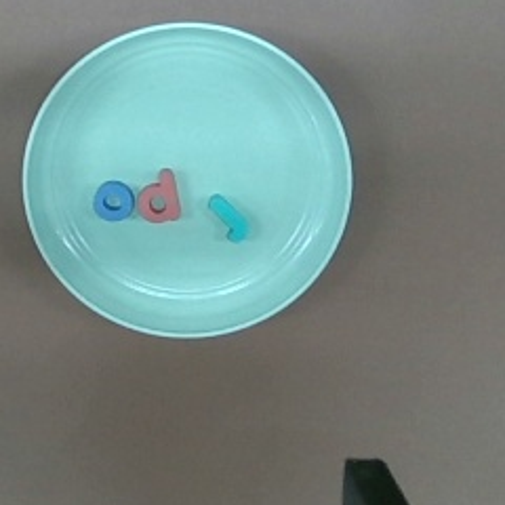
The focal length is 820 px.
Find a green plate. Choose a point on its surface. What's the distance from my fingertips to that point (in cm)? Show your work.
Where the fingertips would meet: pixel (106, 477), depth ~ 16.4 cm
Green plate: pixel (200, 102), depth ~ 50.0 cm
Forward = object depth - fingertip depth = 50.0 - 16.4 = 33.6 cm
Right of the fingertips ~ 3.7 cm
Down from the fingertips ~ -10.3 cm
Straight-line distance = sqrt(forward**2 + right**2 + down**2) = sqrt(33.6**2 + 3.7**2 + (-10.3)**2) = 35.3 cm
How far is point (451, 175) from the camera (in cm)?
51.3
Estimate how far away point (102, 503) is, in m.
0.581
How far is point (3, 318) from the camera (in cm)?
54.5
